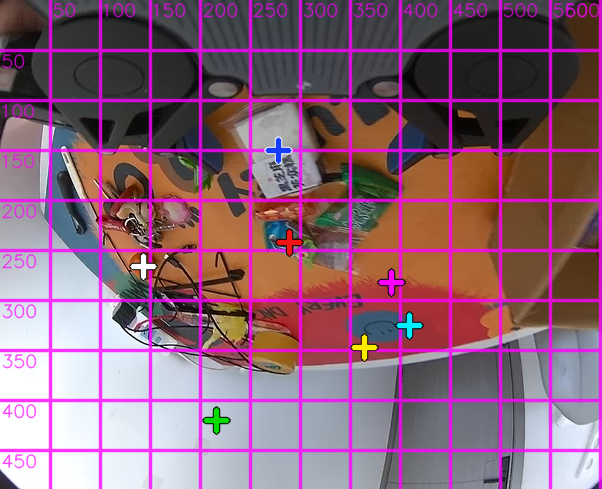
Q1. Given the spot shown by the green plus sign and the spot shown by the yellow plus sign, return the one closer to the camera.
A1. the spot shown by the yellow plus sign

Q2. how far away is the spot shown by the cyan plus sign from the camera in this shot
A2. around 13.7 inches

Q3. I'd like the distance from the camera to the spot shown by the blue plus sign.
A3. around 7.3 inches

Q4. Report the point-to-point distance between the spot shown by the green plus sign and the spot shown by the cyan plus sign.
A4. around 26.5 inches

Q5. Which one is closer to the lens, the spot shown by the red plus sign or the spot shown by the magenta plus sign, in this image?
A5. the spot shown by the red plus sign

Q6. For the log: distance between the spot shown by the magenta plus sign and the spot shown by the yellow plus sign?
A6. around 7.0 inches

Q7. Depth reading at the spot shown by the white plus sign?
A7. around 14.2 inches

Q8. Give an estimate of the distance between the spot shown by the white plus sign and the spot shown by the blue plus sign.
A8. around 11.8 inches

